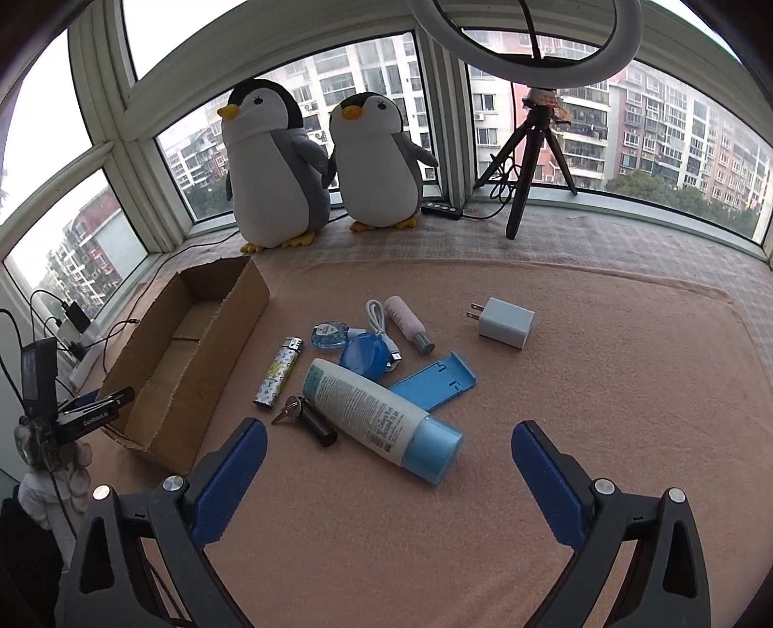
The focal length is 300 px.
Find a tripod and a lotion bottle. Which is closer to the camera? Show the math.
Tripod: pixel (535, 127), depth ~ 30.1 cm
Lotion bottle: pixel (377, 417), depth ~ 20.7 cm
Comparison: 20.7 < 30.1
Closer: lotion bottle
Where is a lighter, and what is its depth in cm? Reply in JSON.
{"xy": [288, 354], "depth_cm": 29.2}
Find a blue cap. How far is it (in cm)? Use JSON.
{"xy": [430, 452], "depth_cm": 18.5}
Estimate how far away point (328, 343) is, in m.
0.291
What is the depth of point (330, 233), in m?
0.467
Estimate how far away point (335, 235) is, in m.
0.458
